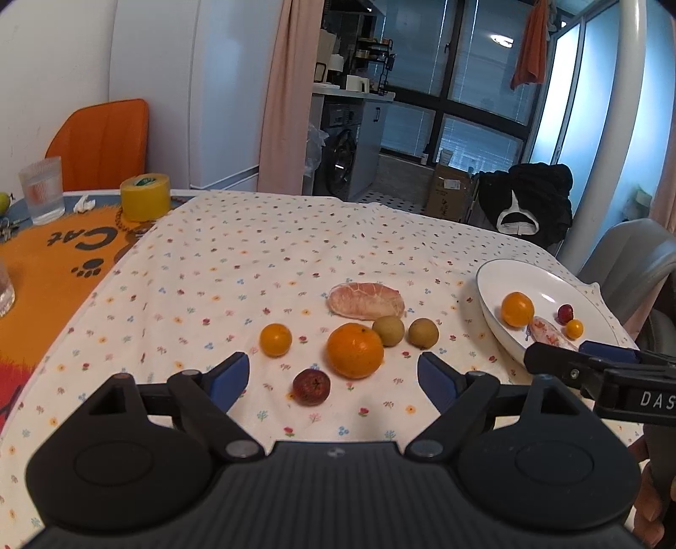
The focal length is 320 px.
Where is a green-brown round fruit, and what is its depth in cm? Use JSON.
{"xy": [391, 328], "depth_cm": 25.8}
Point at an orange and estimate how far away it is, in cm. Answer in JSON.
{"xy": [355, 351], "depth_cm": 22.1}
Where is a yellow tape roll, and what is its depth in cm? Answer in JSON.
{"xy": [146, 197], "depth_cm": 37.5}
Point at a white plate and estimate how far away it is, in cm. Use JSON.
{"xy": [498, 277], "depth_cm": 34.4}
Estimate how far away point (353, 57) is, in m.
2.224
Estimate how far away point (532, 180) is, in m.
1.028
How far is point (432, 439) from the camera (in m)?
0.061
